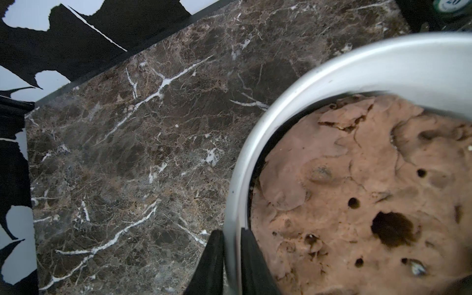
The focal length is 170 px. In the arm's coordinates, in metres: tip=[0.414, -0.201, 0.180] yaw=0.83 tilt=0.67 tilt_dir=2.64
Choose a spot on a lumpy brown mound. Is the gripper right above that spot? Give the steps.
Lumpy brown mound: pixel (362, 200)
Spot straight below the gripper: (232, 236)
Error right in the image: about 0.079 m
Error up in the image: about 0.018 m
Image right, in the arm's axes = (cos(yaw), sin(yaw)) = (cos(0.83), sin(0.83)) = (0.675, 0.738)
Image up, in the arm's axes = (-sin(yaw), cos(yaw)) = (-0.738, 0.675)
Move = error right * image right + error up * image up = 0.079 * (0.675, 0.738) + 0.018 * (-0.738, 0.675) = (0.040, 0.070) m
New position = tip + move = (0.414, -0.201) + (0.040, 0.070) = (0.454, -0.131) m
Length of the move = sqrt(0.040^2 + 0.070^2) = 0.081 m
Lined up (within 0.02 m)? 0.081 >= 0.02, so no
